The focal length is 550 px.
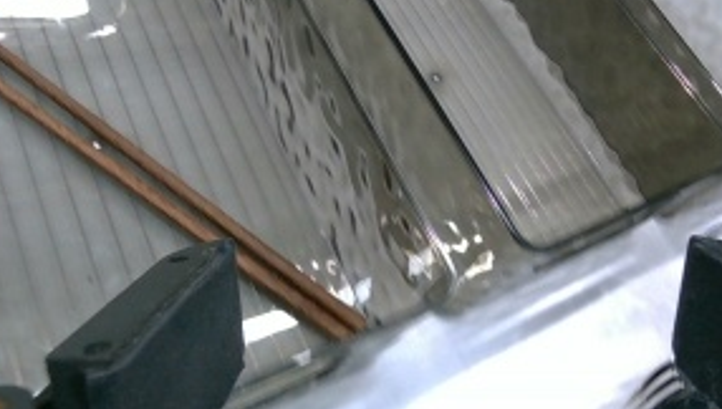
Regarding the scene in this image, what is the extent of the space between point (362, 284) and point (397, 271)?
0.03 m

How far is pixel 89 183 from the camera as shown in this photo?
0.23 meters

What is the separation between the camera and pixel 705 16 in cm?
40.5

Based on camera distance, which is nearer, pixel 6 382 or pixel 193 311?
pixel 193 311

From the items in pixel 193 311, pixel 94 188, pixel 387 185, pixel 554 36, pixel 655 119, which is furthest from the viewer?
pixel 554 36

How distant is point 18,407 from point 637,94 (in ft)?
1.03

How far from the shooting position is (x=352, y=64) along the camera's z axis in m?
0.24

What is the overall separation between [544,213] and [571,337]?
0.227 feet

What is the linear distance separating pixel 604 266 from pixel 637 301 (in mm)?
26

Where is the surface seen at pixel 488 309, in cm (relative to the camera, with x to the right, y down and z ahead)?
(6.1, 5.0, 25.4)

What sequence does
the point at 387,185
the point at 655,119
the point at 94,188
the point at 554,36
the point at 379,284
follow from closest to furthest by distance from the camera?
1. the point at 387,185
2. the point at 379,284
3. the point at 94,188
4. the point at 655,119
5. the point at 554,36

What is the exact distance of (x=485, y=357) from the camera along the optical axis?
0.793 feet

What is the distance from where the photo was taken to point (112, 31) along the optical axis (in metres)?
0.27

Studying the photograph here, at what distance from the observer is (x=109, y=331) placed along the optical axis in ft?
0.23

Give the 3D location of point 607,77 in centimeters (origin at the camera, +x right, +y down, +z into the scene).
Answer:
(14.5, -7.5, 31.1)

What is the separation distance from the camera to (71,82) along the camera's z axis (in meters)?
0.25

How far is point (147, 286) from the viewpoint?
0.08m

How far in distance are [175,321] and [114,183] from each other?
17.7cm

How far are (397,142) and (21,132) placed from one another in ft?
0.50

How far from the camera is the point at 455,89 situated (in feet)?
1.05

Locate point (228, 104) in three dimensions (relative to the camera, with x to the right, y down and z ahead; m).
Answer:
(-0.062, -0.047, 0.269)

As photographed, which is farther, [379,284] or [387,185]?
[379,284]
